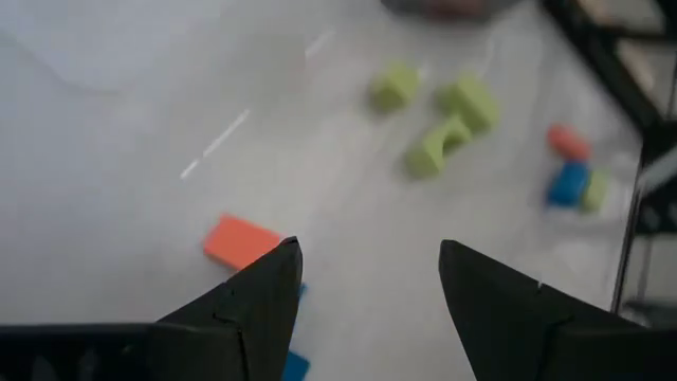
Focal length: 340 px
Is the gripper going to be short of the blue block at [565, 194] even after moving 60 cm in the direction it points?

no

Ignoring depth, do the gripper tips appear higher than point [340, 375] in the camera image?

yes

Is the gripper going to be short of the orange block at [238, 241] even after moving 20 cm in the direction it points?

no

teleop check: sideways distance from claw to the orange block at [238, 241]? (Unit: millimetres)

left by 75 mm

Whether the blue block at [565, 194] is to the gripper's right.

yes

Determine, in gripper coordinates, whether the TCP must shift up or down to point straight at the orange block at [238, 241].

down

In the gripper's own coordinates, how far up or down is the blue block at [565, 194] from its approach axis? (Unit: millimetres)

down by 79 mm

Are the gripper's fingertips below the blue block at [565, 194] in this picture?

yes

